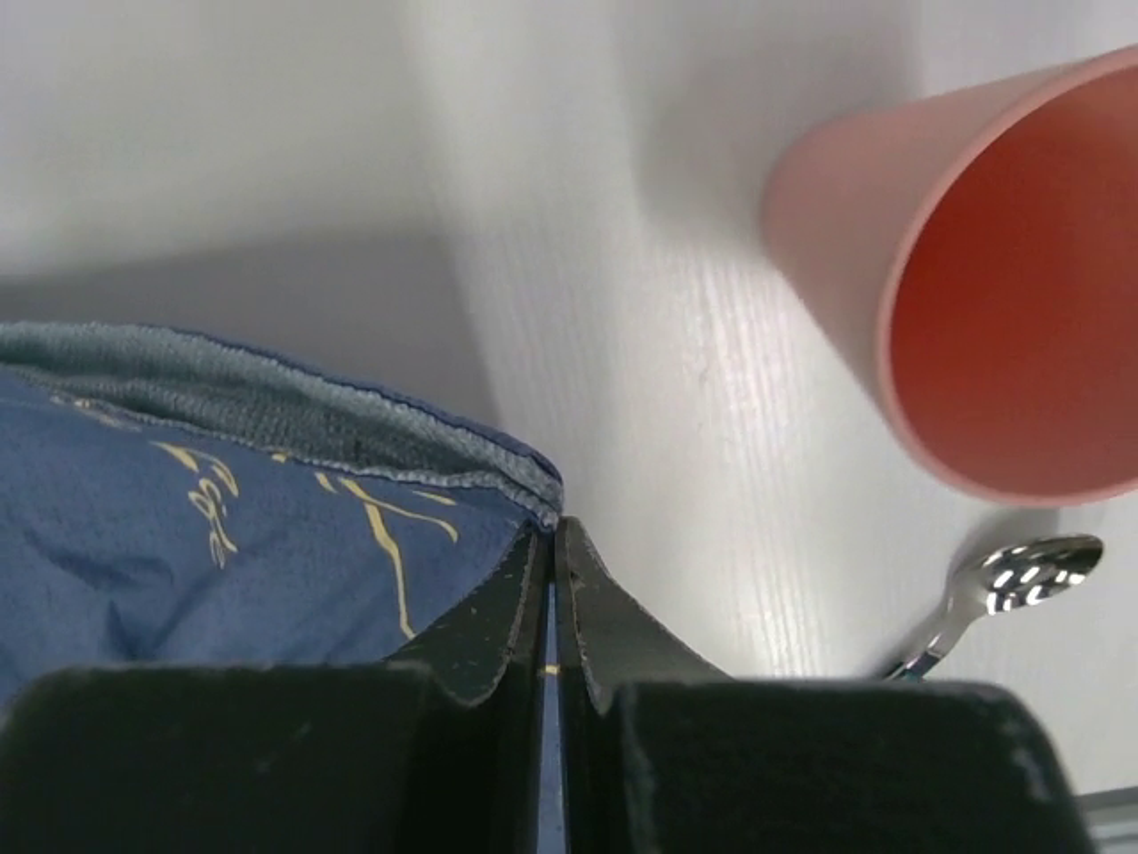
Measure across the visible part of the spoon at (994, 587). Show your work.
Real span ≈ 9.0 cm
Opposite edges: (904, 641), (1083, 534)
Span in the image = sqrt((1083 - 904)^2 + (641 - 534)^2) = 209 px
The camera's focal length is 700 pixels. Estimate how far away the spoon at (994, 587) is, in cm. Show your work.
Depth = focal length * real span / span in the image = 700 * 9.0 / 209 = 30.1 cm
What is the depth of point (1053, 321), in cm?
17.4
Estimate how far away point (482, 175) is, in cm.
23.0
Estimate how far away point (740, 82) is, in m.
0.222
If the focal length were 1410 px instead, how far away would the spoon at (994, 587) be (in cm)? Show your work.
Depth = focal length * real span / span in the image = 1410 * 9.0 / 209 = 60.7 cm
